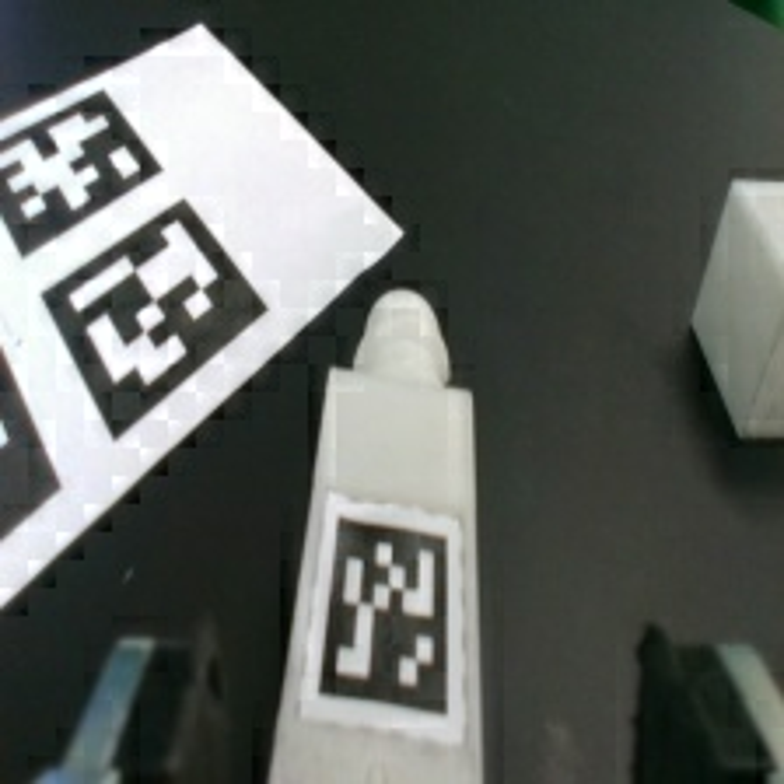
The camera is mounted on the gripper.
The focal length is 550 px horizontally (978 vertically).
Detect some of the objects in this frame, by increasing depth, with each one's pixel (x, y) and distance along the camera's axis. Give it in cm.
- white plastic bottle: [383, 666]; 8.6 cm
- white box: [740, 306]; 15.8 cm
- white marker sheet: [166, 225]; 18.6 cm

